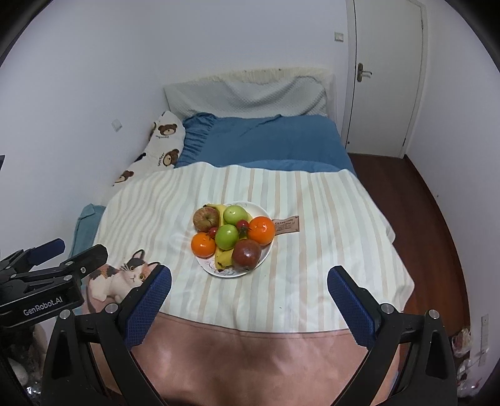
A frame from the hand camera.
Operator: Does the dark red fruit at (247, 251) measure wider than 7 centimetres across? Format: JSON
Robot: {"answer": false}
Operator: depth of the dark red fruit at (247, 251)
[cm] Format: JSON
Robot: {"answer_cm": 36.7}
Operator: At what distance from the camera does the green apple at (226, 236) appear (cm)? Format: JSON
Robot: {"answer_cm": 40.4}
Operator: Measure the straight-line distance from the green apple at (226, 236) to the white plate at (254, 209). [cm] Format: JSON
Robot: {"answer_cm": 11.6}
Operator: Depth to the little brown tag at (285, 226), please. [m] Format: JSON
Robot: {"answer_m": 0.445}
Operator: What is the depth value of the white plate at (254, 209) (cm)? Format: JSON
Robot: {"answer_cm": 48.5}
